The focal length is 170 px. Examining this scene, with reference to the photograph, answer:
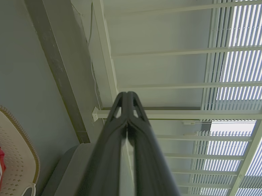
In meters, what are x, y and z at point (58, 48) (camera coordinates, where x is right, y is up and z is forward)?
(-0.315, 0.218, 0.681)

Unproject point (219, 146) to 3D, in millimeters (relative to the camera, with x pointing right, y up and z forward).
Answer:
(613, -335, 1188)

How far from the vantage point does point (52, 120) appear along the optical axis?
2.485ft

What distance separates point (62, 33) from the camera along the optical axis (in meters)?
0.716

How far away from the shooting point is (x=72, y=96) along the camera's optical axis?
82.3 cm

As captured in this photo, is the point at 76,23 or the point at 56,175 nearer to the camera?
the point at 56,175

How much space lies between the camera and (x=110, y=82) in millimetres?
900

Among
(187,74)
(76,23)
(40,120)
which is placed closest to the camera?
(40,120)

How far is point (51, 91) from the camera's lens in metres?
0.746

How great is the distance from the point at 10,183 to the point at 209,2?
1102 millimetres

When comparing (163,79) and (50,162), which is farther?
(163,79)

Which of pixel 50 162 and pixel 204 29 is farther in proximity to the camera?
pixel 204 29

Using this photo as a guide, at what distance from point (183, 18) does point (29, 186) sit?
1.003 m

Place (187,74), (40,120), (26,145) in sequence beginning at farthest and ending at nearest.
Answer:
(187,74)
(40,120)
(26,145)

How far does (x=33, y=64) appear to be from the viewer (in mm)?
627

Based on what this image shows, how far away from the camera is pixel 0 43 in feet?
1.577

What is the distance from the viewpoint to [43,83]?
0.694 meters

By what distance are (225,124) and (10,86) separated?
1189 mm

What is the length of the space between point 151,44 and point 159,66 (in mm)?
156

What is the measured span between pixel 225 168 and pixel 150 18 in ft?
4.006

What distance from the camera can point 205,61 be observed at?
3.299ft

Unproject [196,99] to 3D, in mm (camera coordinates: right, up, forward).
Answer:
(428, -8, 1112)

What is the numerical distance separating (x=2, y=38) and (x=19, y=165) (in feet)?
1.321
